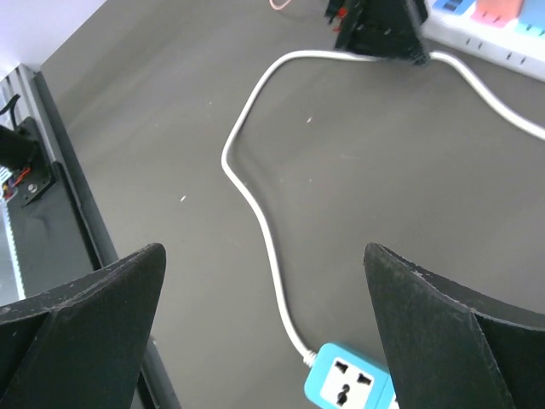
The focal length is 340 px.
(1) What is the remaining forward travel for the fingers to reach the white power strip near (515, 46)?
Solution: About 22.5cm.
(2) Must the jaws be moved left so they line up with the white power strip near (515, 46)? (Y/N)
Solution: N.
